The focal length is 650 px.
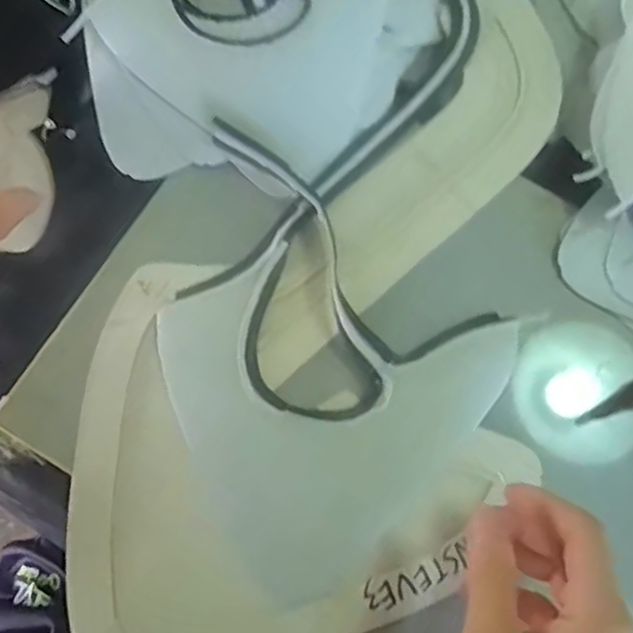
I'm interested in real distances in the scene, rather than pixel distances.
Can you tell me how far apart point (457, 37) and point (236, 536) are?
0.338m

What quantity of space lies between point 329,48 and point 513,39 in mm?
124

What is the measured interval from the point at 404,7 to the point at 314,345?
0.235 m

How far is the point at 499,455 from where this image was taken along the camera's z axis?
13.89 inches

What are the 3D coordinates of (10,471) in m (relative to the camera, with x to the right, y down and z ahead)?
(-0.173, 0.088, 0.367)

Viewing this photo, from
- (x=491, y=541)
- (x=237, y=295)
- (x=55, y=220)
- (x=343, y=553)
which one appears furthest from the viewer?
(x=55, y=220)

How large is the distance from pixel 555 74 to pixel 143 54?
26.1 cm

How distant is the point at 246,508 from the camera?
1.131ft

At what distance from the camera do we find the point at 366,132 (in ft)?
1.327

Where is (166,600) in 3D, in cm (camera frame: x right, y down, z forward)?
(-7.7, 14.6, 33.2)

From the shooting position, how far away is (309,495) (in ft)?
1.137

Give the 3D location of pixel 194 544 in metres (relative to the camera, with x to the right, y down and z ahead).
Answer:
(-0.064, 0.120, 0.340)

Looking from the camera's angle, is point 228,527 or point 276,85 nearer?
point 228,527

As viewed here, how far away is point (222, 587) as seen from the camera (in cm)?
33.5

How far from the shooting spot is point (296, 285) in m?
0.377

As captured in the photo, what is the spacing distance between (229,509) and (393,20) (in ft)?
1.048

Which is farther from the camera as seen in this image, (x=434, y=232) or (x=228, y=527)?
(x=434, y=232)

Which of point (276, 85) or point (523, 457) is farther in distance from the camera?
point (276, 85)

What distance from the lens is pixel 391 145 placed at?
40.5 centimetres

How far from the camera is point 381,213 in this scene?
392mm

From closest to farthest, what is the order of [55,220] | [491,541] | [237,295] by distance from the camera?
1. [491,541]
2. [237,295]
3. [55,220]

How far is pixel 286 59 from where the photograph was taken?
0.397 metres

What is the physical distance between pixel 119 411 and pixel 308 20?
0.261m
